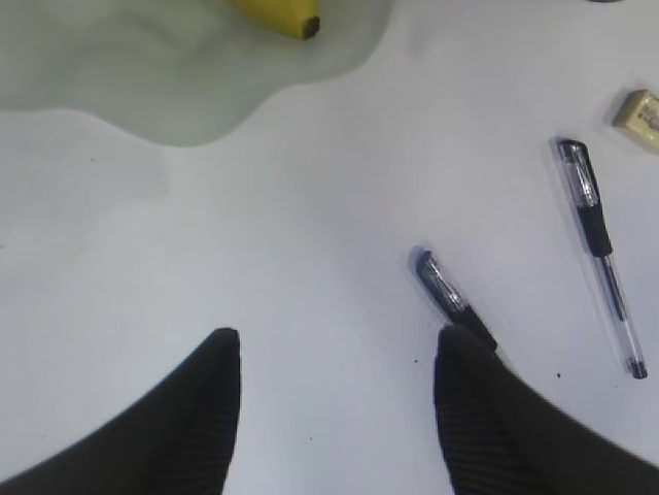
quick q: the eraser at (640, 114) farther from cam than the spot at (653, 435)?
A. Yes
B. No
B
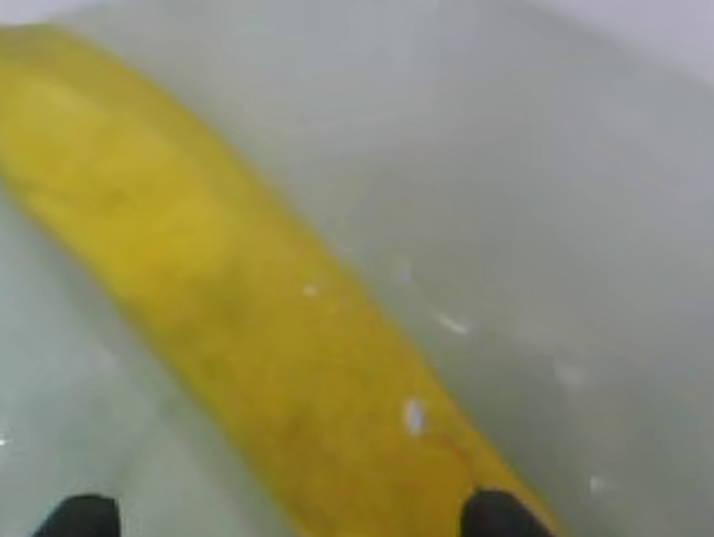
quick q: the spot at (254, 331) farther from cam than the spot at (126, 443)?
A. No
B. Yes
A
